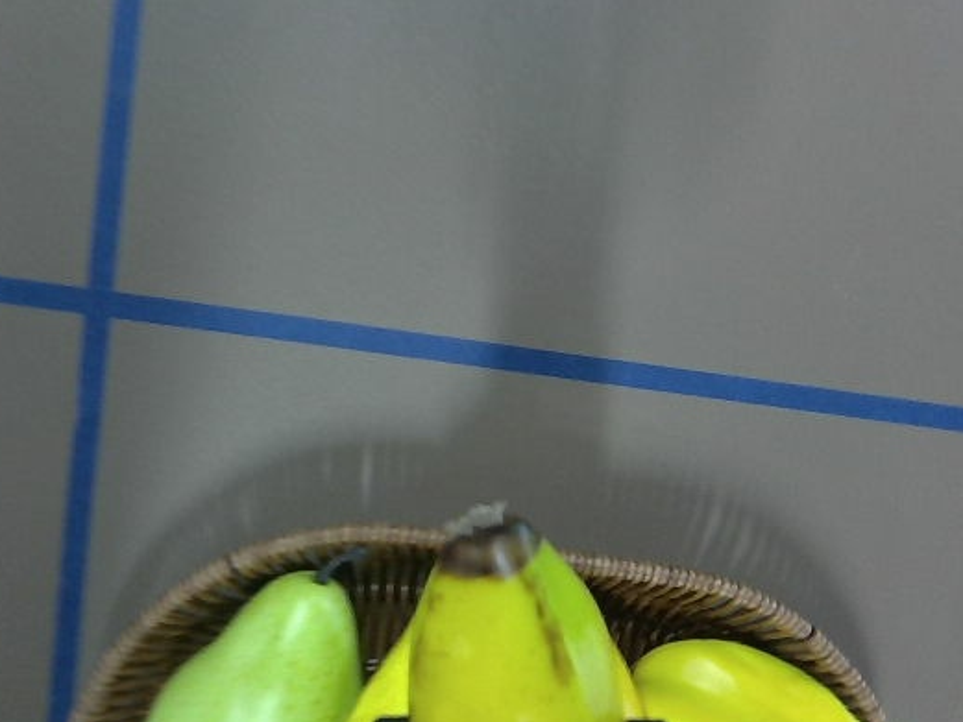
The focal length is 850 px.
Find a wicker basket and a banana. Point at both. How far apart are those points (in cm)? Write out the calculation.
Wicker basket: at (657, 604), depth ≈ 31.3 cm
Banana: at (516, 665), depth ≈ 13.3 cm
Difference in the image plane ≈ 8.6 cm
Depth difference = 31.3 − 13.3 = 18.0 cm
Straight-line distance = √(difference in the image plane² + depth difference²) = √(8.6² + 18.0²) = 19.9 cm
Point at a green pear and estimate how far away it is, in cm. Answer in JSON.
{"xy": [274, 682], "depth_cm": 27.6}
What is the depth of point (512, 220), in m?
0.327
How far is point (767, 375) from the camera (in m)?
0.338
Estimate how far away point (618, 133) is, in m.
0.326
